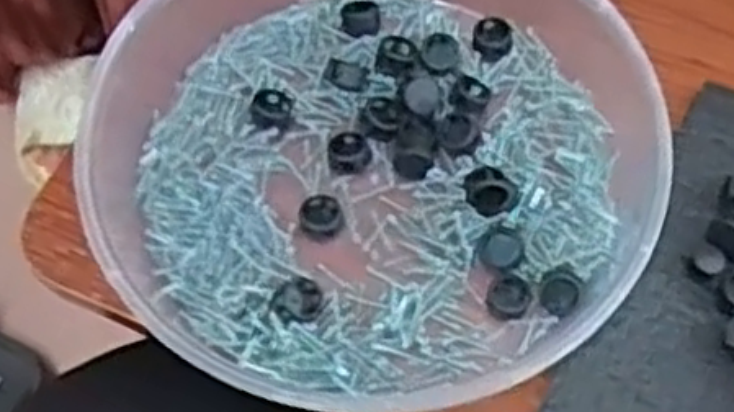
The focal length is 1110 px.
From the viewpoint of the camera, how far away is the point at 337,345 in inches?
16.78

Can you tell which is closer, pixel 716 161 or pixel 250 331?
pixel 250 331

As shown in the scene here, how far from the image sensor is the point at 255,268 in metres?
0.448

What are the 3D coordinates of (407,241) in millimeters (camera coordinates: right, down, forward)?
(17, 15, 455)

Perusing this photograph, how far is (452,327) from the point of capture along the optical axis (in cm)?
43.7

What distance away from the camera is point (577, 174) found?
18.39 inches

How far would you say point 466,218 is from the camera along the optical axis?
45.6cm

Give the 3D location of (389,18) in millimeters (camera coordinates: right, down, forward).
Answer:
(11, -86, 516)

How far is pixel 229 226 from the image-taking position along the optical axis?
45.8cm

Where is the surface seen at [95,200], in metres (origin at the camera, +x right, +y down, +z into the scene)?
(-0.105, -0.002, 0.435)

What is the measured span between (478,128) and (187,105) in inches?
5.05

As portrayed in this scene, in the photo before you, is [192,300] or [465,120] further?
[465,120]

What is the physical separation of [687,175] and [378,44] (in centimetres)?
14.8

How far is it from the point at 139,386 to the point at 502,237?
16.9cm

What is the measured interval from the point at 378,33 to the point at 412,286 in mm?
130

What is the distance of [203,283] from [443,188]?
0.351ft

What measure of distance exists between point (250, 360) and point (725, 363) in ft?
0.595

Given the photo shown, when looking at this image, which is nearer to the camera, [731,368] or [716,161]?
[731,368]

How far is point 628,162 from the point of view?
1.537ft

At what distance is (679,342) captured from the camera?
428 millimetres

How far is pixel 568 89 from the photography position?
49.4 centimetres
